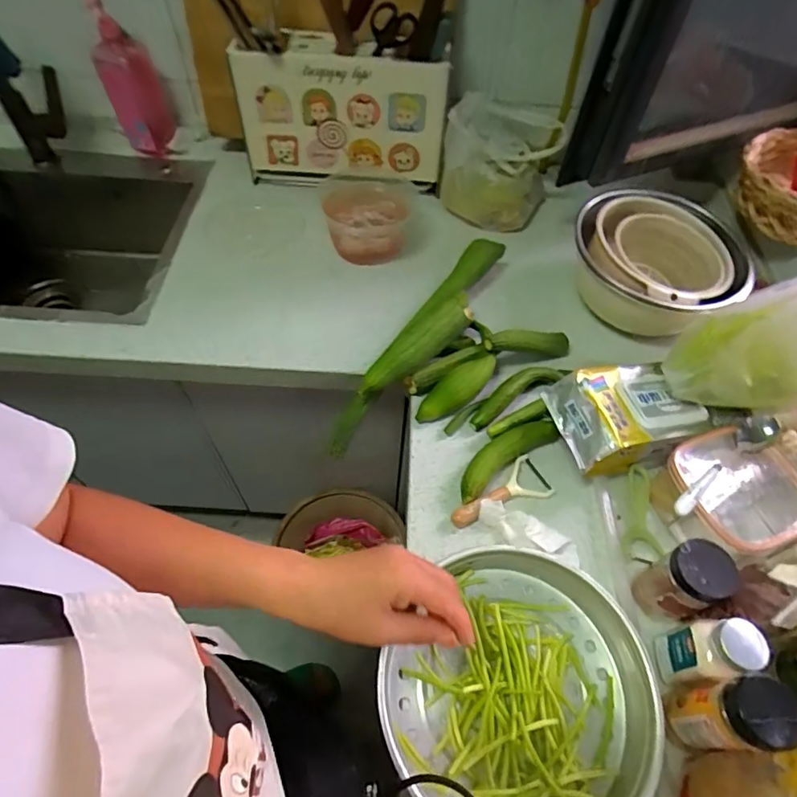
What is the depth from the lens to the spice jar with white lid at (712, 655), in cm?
49.7
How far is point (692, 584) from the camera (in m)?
0.513
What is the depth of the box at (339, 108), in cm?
90.6
